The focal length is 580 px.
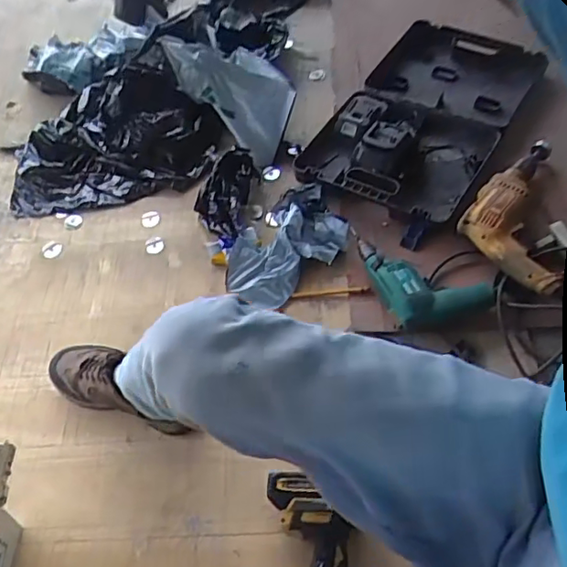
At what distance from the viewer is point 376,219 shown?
3.476 ft

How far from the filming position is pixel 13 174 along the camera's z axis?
1253 millimetres

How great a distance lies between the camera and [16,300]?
1.046 m

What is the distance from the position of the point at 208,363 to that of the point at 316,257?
0.591 metres

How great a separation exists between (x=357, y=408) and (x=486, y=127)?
0.859 metres

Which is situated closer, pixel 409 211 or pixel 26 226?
pixel 409 211

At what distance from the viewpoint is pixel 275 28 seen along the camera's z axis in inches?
54.90

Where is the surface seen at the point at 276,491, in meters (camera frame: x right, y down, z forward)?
(-0.009, 0.262, 0.734)

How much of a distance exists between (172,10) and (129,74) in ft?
2.000

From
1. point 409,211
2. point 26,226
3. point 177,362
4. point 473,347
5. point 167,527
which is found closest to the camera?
point 177,362

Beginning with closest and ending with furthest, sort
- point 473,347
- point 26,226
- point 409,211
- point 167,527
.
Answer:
point 167,527, point 473,347, point 409,211, point 26,226

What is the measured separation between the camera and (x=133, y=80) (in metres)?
1.198

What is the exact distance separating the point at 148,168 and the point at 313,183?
0.353 meters

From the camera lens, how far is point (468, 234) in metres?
0.967

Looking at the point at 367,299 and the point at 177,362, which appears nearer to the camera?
the point at 177,362

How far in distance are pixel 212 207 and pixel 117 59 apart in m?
0.529

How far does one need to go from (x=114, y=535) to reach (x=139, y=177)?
67.2cm

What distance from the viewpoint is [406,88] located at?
1.267 metres

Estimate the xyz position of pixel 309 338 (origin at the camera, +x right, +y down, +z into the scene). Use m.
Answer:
(0.020, 0.043, 0.455)

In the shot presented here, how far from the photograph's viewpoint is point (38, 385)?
0.944 metres

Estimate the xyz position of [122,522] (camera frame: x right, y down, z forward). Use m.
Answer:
(-0.220, 0.326, 0.795)

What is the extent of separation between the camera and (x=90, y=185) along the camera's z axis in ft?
3.879

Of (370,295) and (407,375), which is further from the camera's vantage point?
(370,295)
